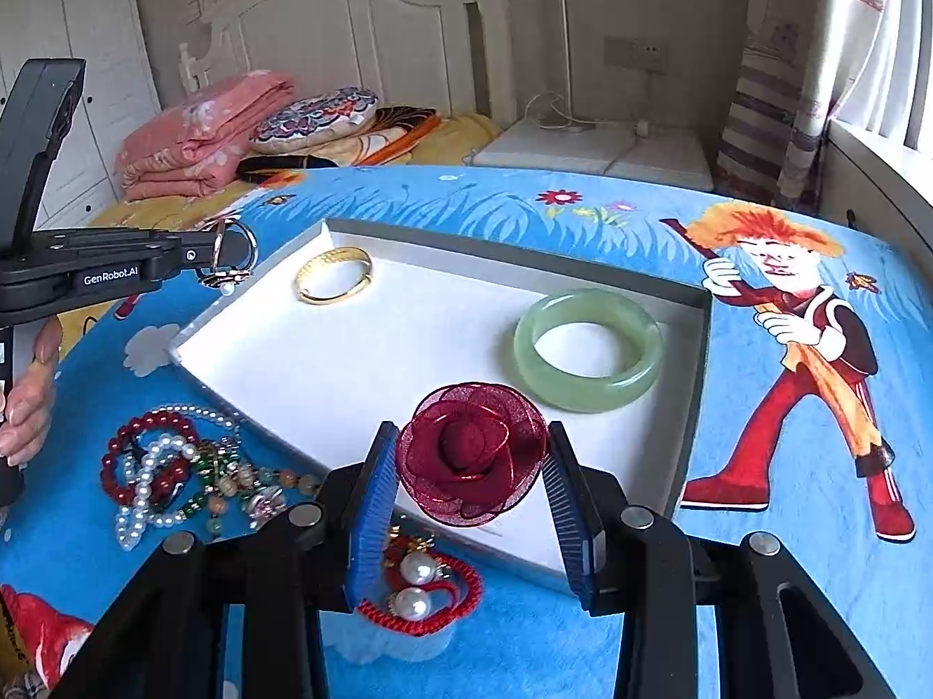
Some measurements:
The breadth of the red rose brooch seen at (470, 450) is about 1.5 inches.
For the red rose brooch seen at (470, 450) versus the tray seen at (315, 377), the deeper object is the tray.
